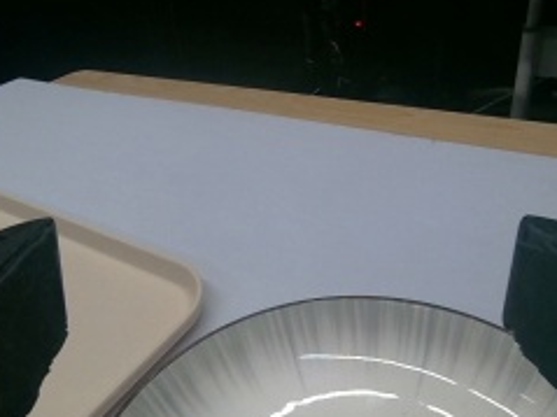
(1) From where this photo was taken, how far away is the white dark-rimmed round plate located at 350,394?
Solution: approx. 0.213 m
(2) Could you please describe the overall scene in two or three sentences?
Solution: A pale bluish-white surface with a wooden edge stands in front of a dark background. A round, shiny dish with a dark rim and grey streaks is in the foreground, with a beige tray to its left. Dark gripper fingers are visible at the left and right edges.
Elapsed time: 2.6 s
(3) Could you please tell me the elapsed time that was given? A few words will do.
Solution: 2.6 seconds
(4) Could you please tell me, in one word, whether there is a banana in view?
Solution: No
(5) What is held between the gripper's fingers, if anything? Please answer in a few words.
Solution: Nothing is held between them.
